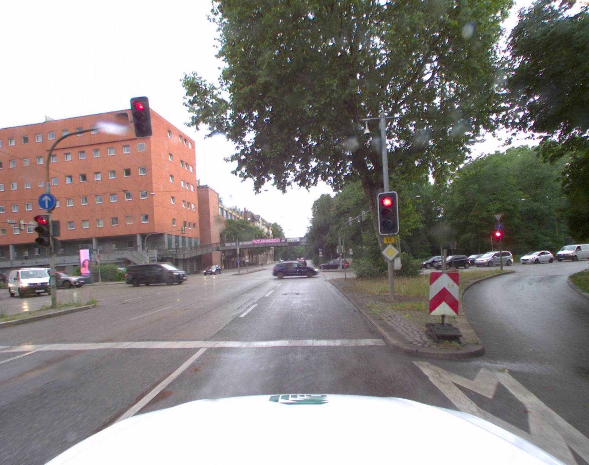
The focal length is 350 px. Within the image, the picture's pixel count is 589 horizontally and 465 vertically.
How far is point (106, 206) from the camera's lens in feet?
197

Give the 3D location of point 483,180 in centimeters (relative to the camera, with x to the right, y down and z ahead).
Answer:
(2984, -805, 5709)

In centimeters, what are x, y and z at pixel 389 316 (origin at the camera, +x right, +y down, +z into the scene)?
(227, 201, 840)

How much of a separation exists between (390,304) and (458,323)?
8.89 ft

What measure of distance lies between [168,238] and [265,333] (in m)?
58.8

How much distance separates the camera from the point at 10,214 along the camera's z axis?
62904 millimetres

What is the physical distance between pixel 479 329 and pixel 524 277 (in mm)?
17743

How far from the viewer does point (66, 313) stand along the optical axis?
11.8 meters

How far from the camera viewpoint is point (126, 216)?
59011 mm

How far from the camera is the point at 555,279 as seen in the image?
65.8ft

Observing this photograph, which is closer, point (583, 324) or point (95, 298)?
point (583, 324)

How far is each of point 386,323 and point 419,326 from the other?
96 cm

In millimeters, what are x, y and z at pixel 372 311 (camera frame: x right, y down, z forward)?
(2028, 2073, 9169)

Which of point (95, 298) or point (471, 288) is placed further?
point (471, 288)

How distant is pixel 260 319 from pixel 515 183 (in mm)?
58863

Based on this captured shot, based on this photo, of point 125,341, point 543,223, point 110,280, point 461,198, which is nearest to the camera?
point 125,341

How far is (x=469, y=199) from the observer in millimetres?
58743

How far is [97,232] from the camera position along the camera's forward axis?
5975 cm

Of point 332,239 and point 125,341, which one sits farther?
point 332,239

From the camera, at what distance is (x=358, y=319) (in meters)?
8.82

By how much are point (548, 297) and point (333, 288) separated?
887 cm

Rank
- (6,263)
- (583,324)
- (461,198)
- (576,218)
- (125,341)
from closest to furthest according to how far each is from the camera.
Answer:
1. (125,341)
2. (583,324)
3. (576,218)
4. (461,198)
5. (6,263)

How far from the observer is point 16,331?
8827 mm
